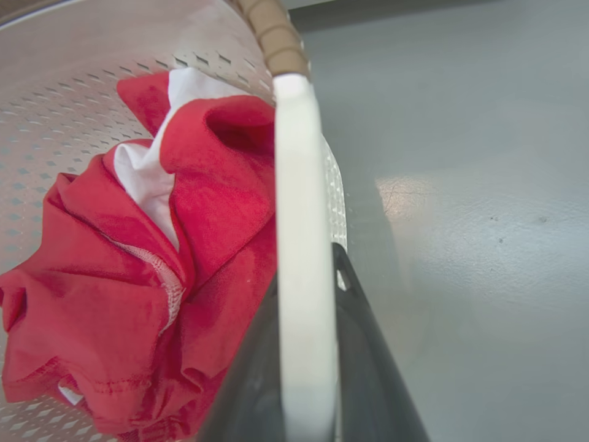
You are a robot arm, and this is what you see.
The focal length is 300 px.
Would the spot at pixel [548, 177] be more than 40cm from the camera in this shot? No
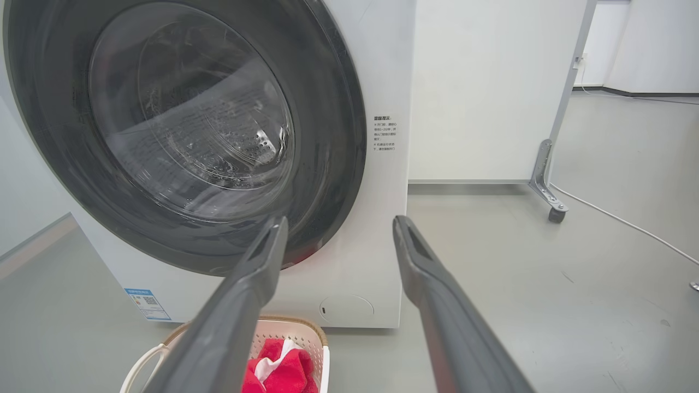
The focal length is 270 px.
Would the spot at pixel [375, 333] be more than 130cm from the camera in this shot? No
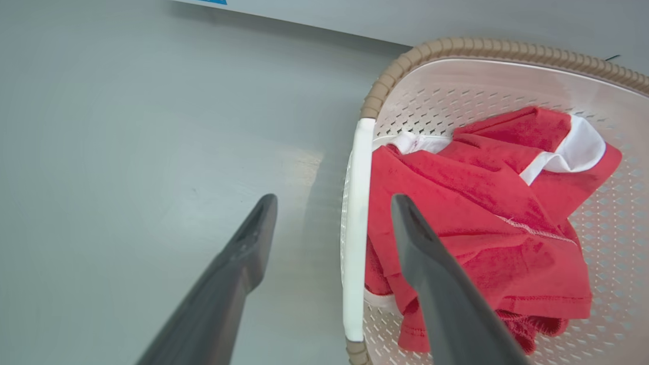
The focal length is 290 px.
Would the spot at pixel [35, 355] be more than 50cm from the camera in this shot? No
